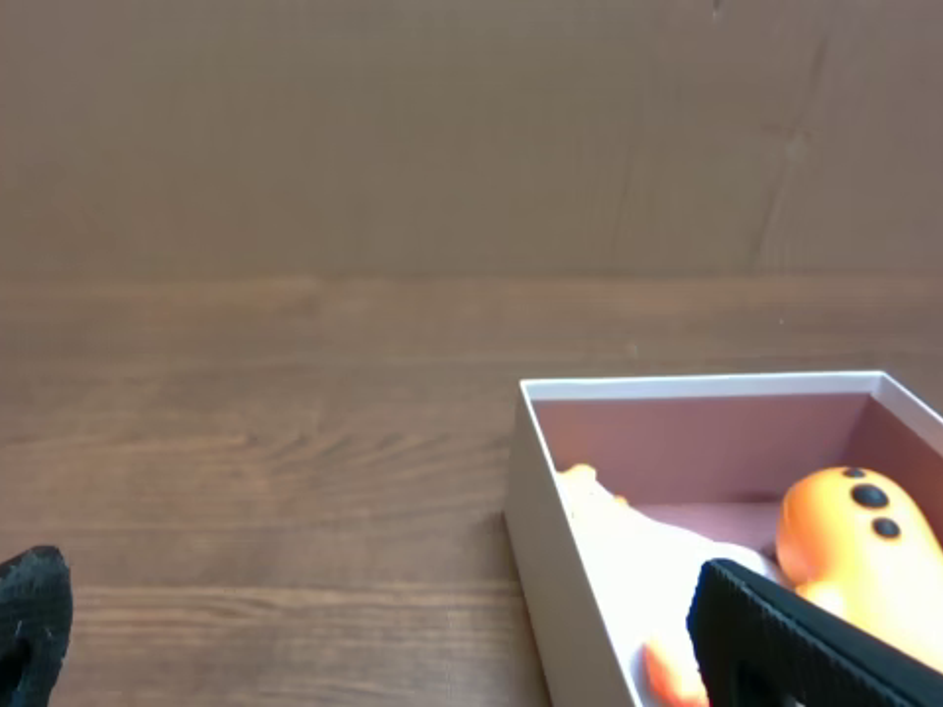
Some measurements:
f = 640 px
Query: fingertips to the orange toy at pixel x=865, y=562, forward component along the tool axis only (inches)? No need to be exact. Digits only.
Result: 5
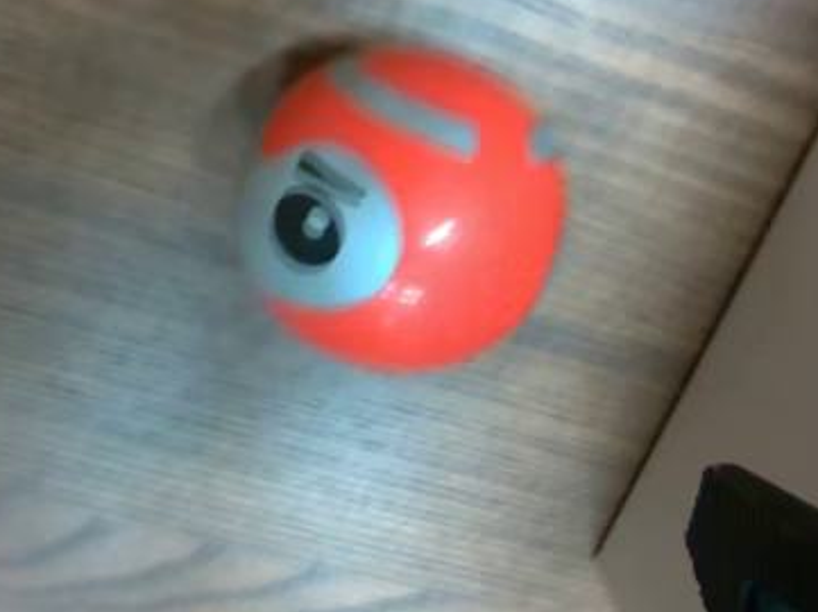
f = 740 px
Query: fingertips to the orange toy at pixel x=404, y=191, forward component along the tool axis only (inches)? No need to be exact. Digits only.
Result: 1
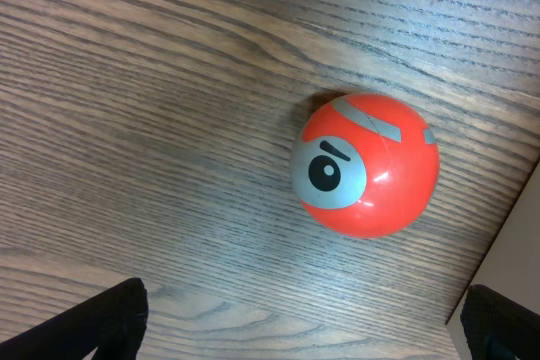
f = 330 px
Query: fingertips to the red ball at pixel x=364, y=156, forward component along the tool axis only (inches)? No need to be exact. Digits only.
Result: 1
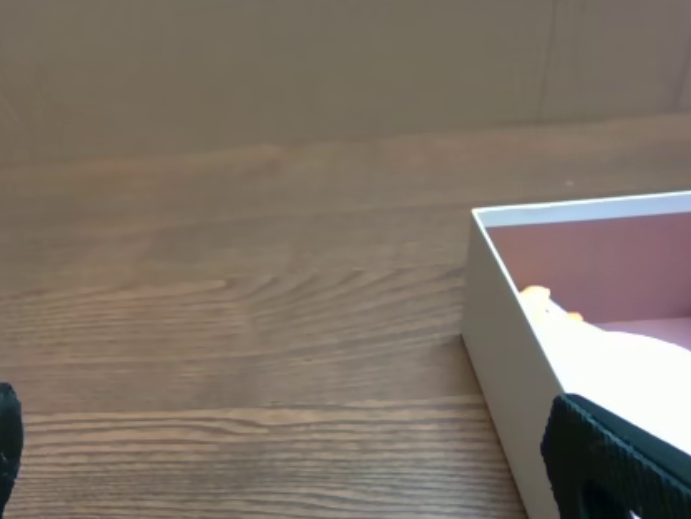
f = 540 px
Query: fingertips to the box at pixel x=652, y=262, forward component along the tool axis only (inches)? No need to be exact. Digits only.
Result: 8
